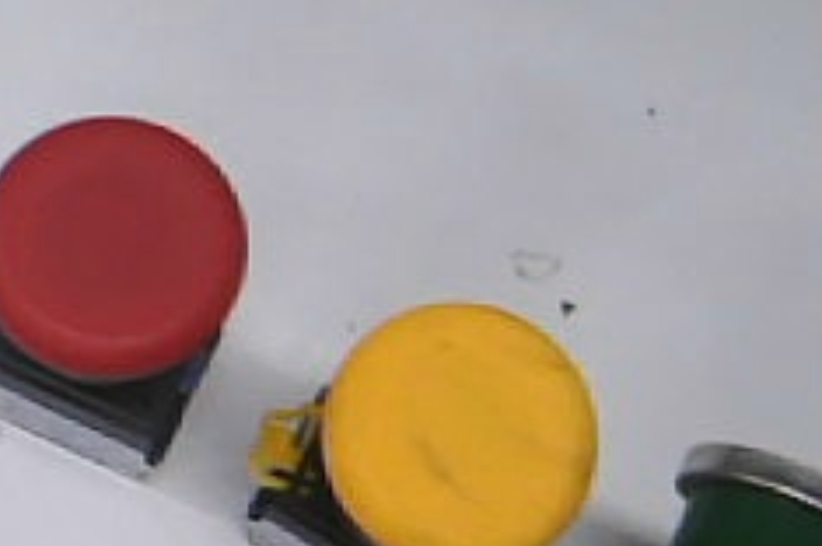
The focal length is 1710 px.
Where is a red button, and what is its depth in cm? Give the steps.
Position in the image: (110, 225)
Edge pixels: (51, 366), (168, 131)
Apparent size = sqrt((168 - 51)^2 + (366 - 131)^2) = 263 px
Real size ≈ 3.8 cm
Depth = focal length * real size / apparent size = 1710 * 3.8 / 263 = 24.7 cm
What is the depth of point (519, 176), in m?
0.328
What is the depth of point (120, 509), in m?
0.305
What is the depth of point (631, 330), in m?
0.321
